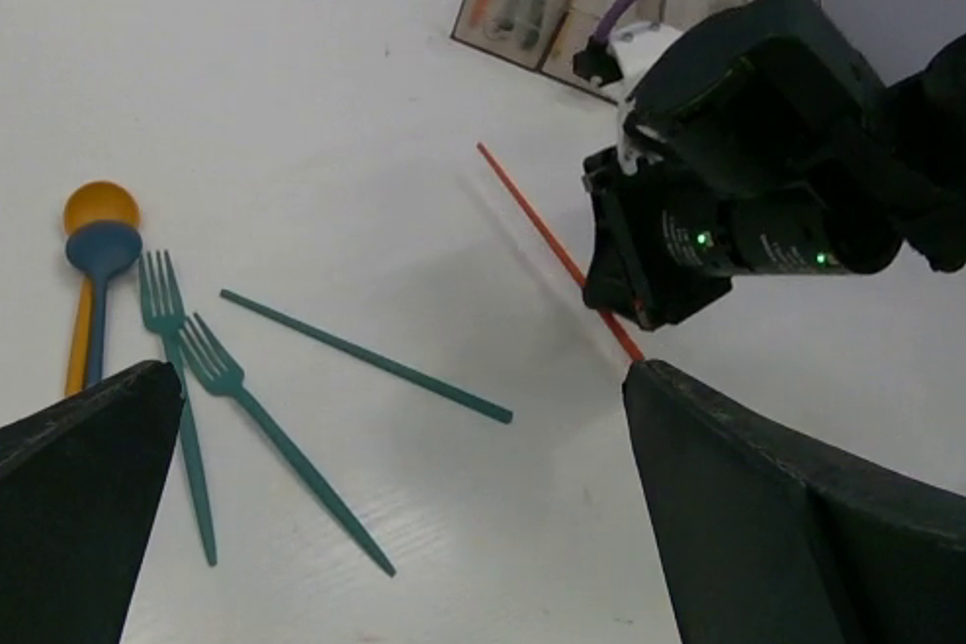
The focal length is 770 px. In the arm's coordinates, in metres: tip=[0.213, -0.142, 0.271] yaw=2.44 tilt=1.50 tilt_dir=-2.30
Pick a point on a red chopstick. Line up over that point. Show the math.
Red chopstick: pixel (552, 241)
Spot straight below the gripper: (277, 637)
Error right in the picture: about 0.165 m
Error up in the picture: about 0.265 m
Picture right, in the arm's axes = (cos(yaw), sin(yaw)) = (cos(2.44), sin(2.44)) = (-0.764, 0.645)
Picture up, in the arm's axes = (-sin(yaw), cos(yaw)) = (-0.645, -0.764)
Move = error right * picture right + error up * picture up = 0.165 * (-0.764, 0.645) + 0.265 * (-0.645, -0.764) = (-0.297, -0.096) m
Target = tip + move = (0.213, -0.142) + (-0.297, -0.096) = (-0.084, -0.238) m
Length of the move = sqrt((-0.297)^2 + (-0.096)^2) = 0.312 m
Already lined up (within 0.02 m)? 0.312 >= 0.02, so no
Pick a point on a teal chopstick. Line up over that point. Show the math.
Teal chopstick: pixel (335, 341)
Spot straight below the gripper: (277, 637)
Error right in the picture: about 0.017 m
Error up in the picture: about 0.163 m
Picture right, in the arm's axes = (cos(yaw), sin(yaw)) = (cos(2.44), sin(2.44)) = (-0.764, 0.645)
Picture up, in the arm's axes = (-sin(yaw), cos(yaw)) = (-0.645, -0.764)
Move = error right * picture right + error up * picture up = 0.017 * (-0.764, 0.645) + 0.163 * (-0.645, -0.764) = (-0.118, -0.114) m
Target = tip + move = (0.213, -0.142) + (-0.118, -0.114) = (0.095, -0.256) m
Length of the move = sqrt((-0.118)^2 + (-0.114)^2) = 0.164 m
Already lined up (within 0.02 m)? 0.164 >= 0.02, so no
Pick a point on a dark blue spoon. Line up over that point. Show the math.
Dark blue spoon: pixel (104, 247)
Spot straight below the gripper: (277, 637)
Error right in the picture: about -0.119 m
Error up in the picture: about 0.197 m
Picture right, in the arm's axes = (cos(yaw), sin(yaw)) = (cos(2.44), sin(2.44)) = (-0.764, 0.645)
Picture up, in the arm's axes = (-sin(yaw), cos(yaw)) = (-0.645, -0.764)
Move = error right * picture right + error up * picture up = -0.119 * (-0.764, 0.645) + 0.197 * (-0.645, -0.764) = (-0.036, -0.227) m
Target = tip + move = (0.213, -0.142) + (-0.036, -0.227) = (0.177, -0.369) m
Length of the move = sqrt((-0.036)^2 + (-0.227)^2) = 0.230 m
Already lined up (within 0.02 m)? 0.230 >= 0.02, so no
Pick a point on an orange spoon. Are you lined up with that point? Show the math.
Orange spoon: pixel (96, 202)
Spot straight below the gripper: (277, 637)
Error right in the picture: about -0.131 m
Error up in the picture: about 0.229 m
Picture right, in the arm's axes = (cos(yaw), sin(yaw)) = (cos(2.44), sin(2.44)) = (-0.764, 0.645)
Picture up, in the arm's axes = (-sin(yaw), cos(yaw)) = (-0.645, -0.764)
Move = error right * picture right + error up * picture up = -0.131 * (-0.764, 0.645) + 0.229 * (-0.645, -0.764) = (-0.048, -0.259) m
Target = tip + move = (0.213, -0.142) + (-0.048, -0.259) = (0.165, -0.401) m
Length of the move = sqrt((-0.048)^2 + (-0.259)^2) = 0.263 m
Lined up (within 0.02 m)? 0.263 >= 0.02, so no
